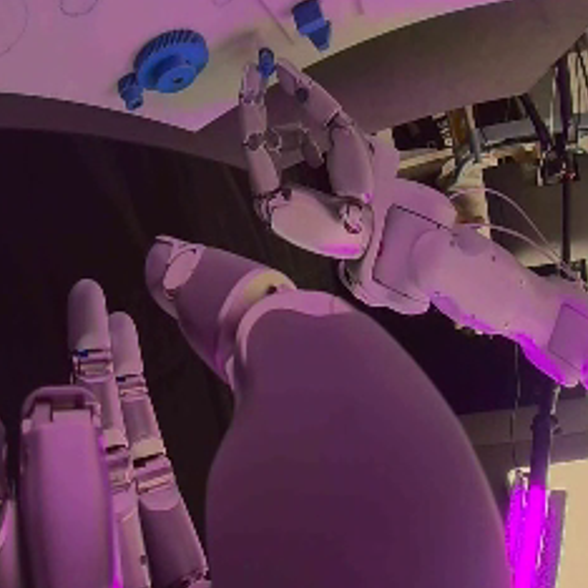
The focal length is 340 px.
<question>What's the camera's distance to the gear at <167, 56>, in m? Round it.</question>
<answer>Approx. 0.23 m.</answer>
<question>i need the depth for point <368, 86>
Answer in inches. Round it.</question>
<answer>Approx. 19 in.</answer>
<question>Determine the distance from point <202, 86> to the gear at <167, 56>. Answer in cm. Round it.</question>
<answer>Approx. 9 cm.</answer>
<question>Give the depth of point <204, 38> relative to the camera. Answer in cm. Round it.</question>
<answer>Approx. 25 cm.</answer>
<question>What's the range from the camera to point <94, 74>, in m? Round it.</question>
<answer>Approx. 0.22 m.</answer>
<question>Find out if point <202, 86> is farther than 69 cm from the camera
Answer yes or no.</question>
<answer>No.</answer>
